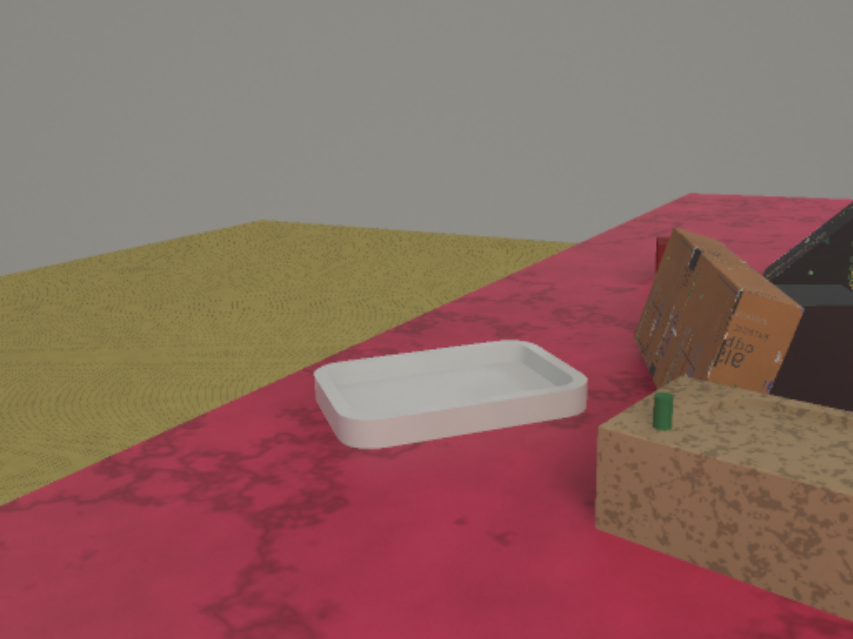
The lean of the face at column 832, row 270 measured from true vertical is 0 degrees.
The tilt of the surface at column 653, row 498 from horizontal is 90 degrees.
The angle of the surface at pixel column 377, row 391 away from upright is 90 degrees.
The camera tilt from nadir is 74 degrees.
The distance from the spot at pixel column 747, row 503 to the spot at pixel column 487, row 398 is 0.16 metres.
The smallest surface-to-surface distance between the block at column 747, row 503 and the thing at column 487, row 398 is 0.07 metres.
